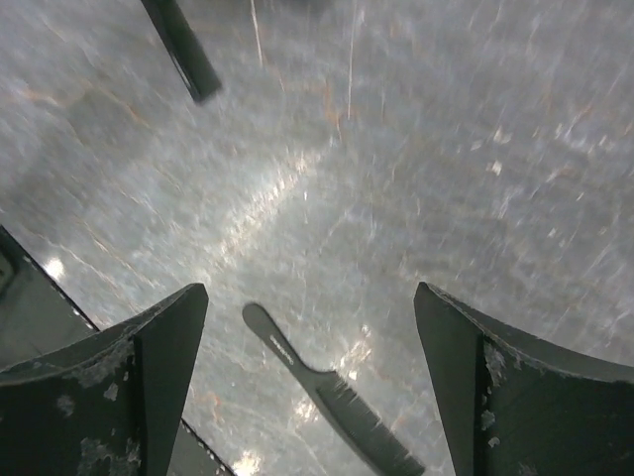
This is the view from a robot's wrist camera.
The pocketed comb at 344,411 is located 224 mm from the end effector's fingertips.
The straight-line distance between the gripper tips and the narrow handle at 261,322 is 205 mm.
